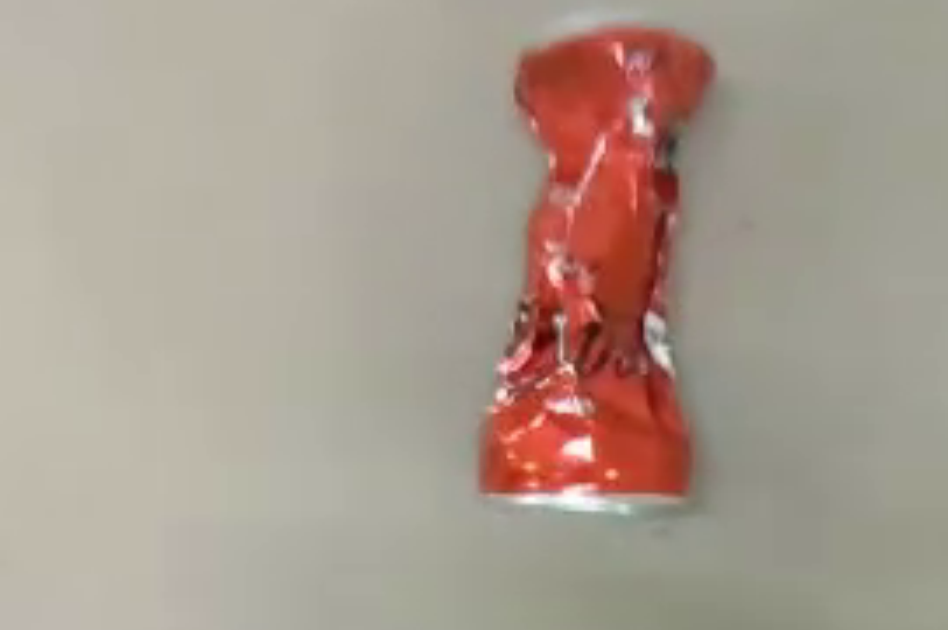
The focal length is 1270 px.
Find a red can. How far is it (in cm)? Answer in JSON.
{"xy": [596, 267], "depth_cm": 29.3}
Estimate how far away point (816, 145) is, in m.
0.344
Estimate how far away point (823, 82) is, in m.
0.345
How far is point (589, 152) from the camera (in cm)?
29.5
